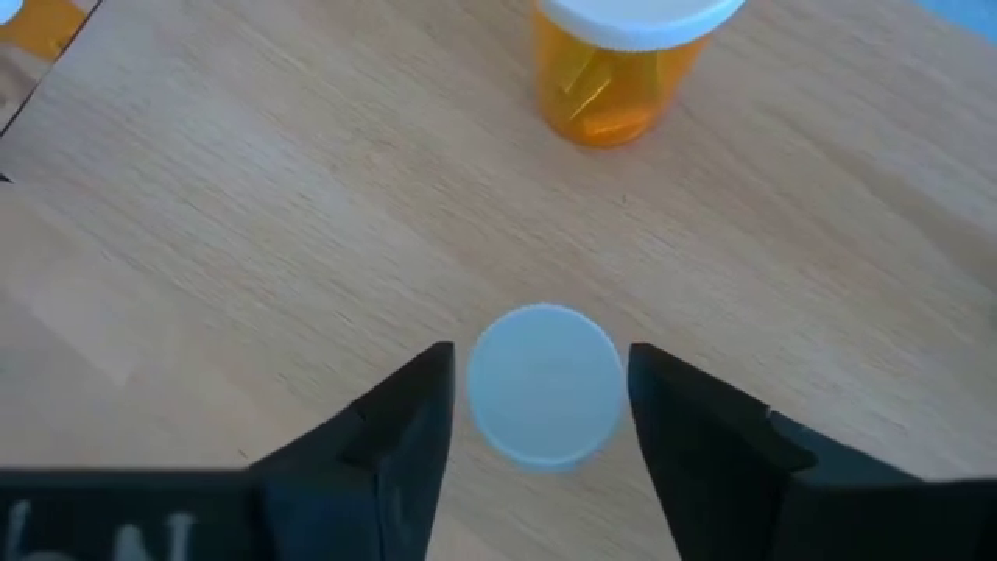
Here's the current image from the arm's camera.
**Question:** What translation, sideways and vertical only, points the jaws at the big orange bottle @ (617, 45), in cm? Round it. Use signs: + is right and up.
**Answer:** (1, 6)

